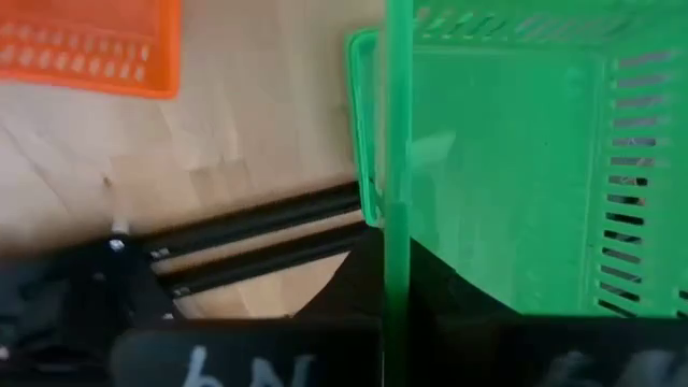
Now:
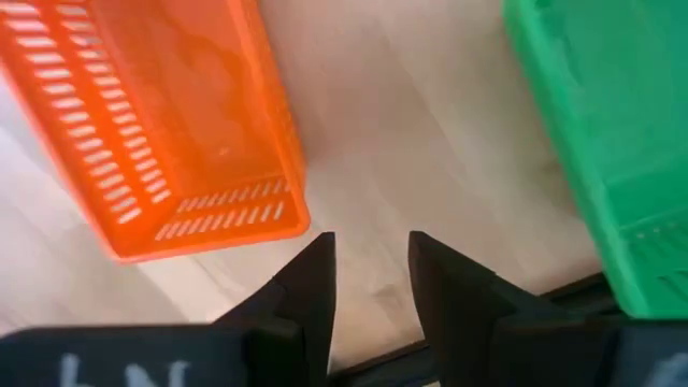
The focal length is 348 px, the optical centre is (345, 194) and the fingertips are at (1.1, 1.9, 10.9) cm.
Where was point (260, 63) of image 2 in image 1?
out of view
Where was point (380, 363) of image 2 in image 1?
[177, 230]
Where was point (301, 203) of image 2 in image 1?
[175, 73]
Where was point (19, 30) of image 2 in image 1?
out of view
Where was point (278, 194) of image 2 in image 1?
[143, 58]
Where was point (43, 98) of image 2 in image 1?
out of view
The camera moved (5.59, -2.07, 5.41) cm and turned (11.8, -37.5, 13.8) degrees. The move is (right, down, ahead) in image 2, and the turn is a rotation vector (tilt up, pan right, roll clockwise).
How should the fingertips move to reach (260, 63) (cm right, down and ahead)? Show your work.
In image 1: out of view, so can't triangulate
Depth by eye ≈ 15.7 cm
Right of the camera = (x − centre x) × depth ÷ focal length = (260 − 345) × 15.7 ÷ 348 = -3.8 cm
Down from the camera = (y − centre y) × depth ÷ focal length = (63 − 194) × 15.7 ÷ 348 = -5.9 cm
Offset = (right, down, depth) − fingertips = (-3.8, -5.9, 15.7) − (1.1, 1.9, 10.9) = (-4.9, -7.8, 4.8) cm
Between the fingers? no
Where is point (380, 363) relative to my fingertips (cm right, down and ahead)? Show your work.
In image 1: (177, 230)
Lens distortion: small
With the camera's turn undone = (177, 230) rotated by (-11.8, 37.5, -13.8) degrees = (436, 312)
Disparity in x = 436 − 380 = 56 px
Pixels from centre = 436 − 345 = 91 px
Depth = (focal length × move right − pixels from centre × move ahead) ÷ disparity = (348 × 5.59 − 91 × 5.41) ÷ 56 = (1945.32 − 492.31) ÷ 56 = 1453.01 ÷ 56 = 25.9 cm
Right of the camera = (x − centre x) × depth ÷ focal length = (380 − 345) × 25.9 ÷ 348 = 2.6 cm
Down from the camera = (y − centre y) × depth ÷ focal length = (363 − 194) × 25.9 ÷ 348 = 12.6 cm
Offset = (right, down, depth) − fingertips = (2.6, 12.6, 25.9) − (1.1, 1.9, 10.9) = (1.5, 10.7, 15.0) cm
Between the fingers? no
